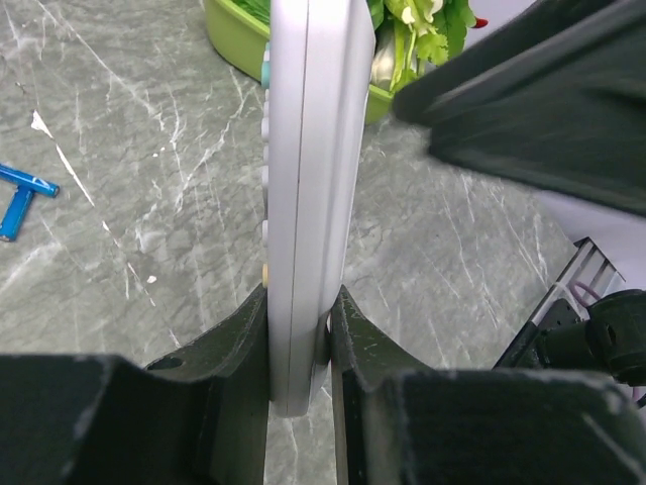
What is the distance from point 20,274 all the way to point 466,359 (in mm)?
407

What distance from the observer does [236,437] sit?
7.9 cm

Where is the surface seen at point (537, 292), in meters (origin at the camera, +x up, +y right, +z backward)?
(-0.065, 0.294, -0.534)

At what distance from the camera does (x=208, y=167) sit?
381 millimetres

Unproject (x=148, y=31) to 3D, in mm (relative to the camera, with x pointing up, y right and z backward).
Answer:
(230, -187, -423)

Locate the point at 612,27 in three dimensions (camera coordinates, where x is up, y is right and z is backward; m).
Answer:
(0.043, 0.057, -0.077)

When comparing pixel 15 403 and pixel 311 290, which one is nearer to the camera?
pixel 15 403

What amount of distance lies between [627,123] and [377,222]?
1.209 feet

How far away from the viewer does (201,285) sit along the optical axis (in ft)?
1.07

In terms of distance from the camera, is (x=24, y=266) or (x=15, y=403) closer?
(x=15, y=403)

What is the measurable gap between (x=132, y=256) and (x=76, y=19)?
0.858 ft

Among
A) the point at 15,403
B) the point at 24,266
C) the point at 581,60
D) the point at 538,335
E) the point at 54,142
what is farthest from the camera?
the point at 538,335

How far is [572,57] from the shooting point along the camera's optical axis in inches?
3.15

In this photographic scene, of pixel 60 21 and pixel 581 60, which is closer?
pixel 581 60

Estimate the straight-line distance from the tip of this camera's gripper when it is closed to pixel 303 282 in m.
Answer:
0.05

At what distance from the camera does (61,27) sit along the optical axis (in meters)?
0.37

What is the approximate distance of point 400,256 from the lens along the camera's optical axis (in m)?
0.44

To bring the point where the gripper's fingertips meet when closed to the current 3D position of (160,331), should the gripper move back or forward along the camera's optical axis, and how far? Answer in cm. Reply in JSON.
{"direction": "forward", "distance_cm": 14.6}

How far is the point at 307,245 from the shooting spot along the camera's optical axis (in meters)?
0.09

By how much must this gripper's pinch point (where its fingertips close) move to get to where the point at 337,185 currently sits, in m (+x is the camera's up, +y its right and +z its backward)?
(0.031, 0.009, 0.061)

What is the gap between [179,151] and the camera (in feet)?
1.22

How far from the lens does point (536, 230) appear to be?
60.5cm

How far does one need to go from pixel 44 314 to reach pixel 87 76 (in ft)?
0.75

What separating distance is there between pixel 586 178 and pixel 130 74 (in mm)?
419

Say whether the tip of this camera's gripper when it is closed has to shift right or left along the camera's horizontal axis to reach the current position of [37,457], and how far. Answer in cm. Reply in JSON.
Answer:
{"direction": "left", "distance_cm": 1.6}

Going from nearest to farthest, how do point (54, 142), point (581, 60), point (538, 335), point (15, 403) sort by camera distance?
point (15, 403), point (581, 60), point (54, 142), point (538, 335)

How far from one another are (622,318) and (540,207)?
302mm
